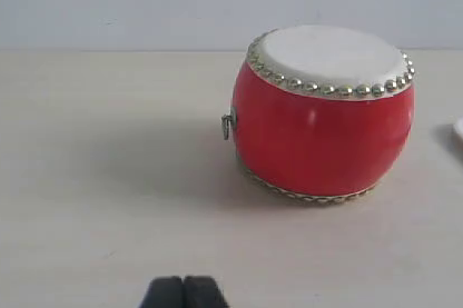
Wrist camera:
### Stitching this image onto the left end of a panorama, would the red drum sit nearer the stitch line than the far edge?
yes

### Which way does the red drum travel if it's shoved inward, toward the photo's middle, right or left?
left

